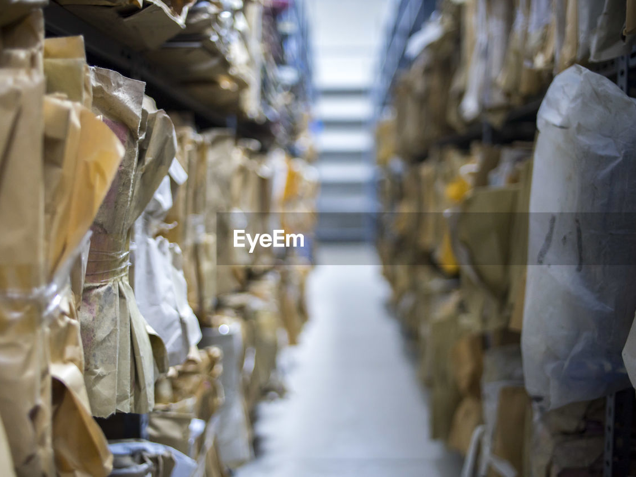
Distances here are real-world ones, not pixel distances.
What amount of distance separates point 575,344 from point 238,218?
97 centimetres

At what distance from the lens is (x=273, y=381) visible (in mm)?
2225

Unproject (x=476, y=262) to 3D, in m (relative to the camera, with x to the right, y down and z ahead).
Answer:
(0.42, 0.06, 1.29)

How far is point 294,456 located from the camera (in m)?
1.88

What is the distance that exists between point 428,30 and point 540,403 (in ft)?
5.76

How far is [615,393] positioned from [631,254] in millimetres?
284

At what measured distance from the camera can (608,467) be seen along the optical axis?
1.00 m

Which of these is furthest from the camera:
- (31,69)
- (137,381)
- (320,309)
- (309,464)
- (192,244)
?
(320,309)

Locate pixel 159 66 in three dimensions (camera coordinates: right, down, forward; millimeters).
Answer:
(-376, -406, 1166)

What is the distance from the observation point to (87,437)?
552 millimetres

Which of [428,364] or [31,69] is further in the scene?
[428,364]

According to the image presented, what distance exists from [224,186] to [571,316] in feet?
3.15

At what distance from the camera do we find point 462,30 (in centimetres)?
198

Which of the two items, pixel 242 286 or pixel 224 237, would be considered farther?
pixel 242 286

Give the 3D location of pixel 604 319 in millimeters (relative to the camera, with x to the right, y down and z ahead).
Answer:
(524, 147, 890)

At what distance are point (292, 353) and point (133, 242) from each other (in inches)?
92.8

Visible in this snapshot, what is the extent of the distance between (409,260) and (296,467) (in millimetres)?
1894

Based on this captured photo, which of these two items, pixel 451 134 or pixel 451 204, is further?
pixel 451 134

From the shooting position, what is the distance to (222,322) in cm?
158

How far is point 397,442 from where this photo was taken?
1969mm

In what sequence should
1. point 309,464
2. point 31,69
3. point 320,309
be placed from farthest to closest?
1. point 320,309
2. point 309,464
3. point 31,69

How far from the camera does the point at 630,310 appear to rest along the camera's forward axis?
0.89 metres

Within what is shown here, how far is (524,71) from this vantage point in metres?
1.26
